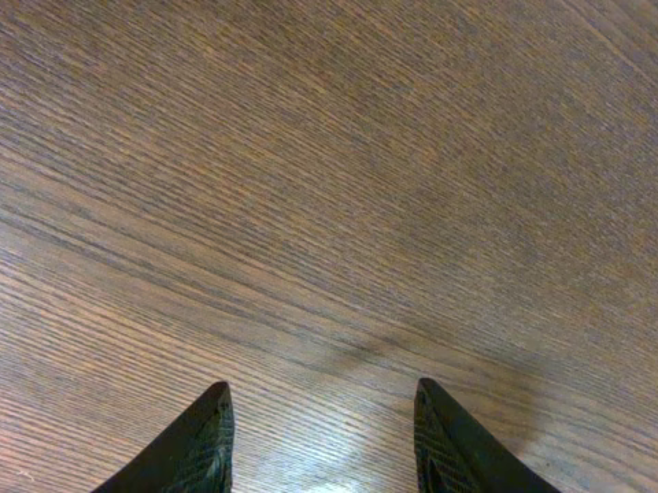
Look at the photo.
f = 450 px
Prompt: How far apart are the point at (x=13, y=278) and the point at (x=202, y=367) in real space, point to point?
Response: 7.0 cm.

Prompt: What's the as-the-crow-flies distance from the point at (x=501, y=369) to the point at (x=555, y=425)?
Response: 4.4 cm.

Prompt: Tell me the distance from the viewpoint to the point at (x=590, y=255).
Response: 19.2 cm.

